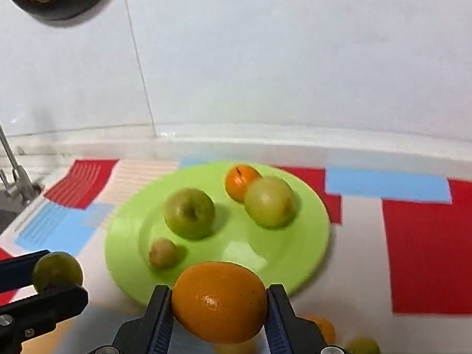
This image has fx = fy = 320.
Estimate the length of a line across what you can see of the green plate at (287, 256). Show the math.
Physical span: about 21.9 cm
Edge pixels: (105, 239), (329, 222)
Span in the image = sqrt((329 - 105)^2 + (239 - 222)^2) = 225 px
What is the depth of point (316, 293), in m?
0.25
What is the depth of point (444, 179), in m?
0.32
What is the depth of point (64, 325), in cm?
25.1
